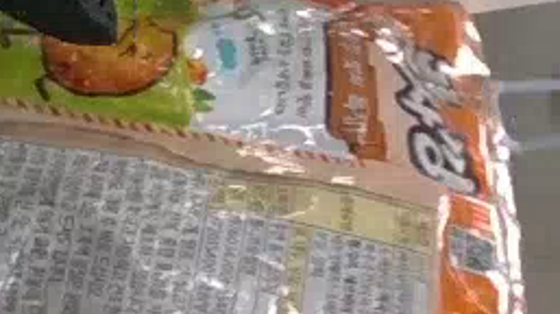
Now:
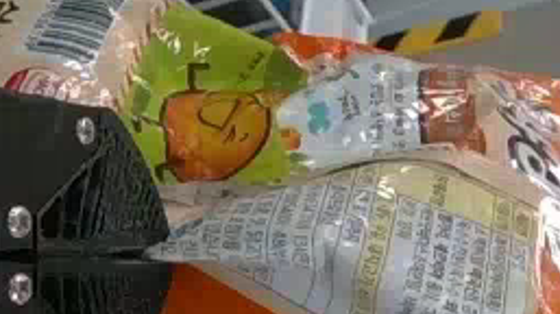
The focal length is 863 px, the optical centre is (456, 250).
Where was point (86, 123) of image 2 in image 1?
moved
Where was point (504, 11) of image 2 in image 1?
hidden
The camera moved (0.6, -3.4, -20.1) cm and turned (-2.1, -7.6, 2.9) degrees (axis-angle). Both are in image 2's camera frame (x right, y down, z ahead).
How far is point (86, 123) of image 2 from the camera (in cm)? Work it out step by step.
In image 1: it moved, so can't triangulate
Estimated depth: about 14.0 cm
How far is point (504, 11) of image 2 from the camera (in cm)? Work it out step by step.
In image 1: hidden, so can't triangulate
Estimated depth: about 206.7 cm
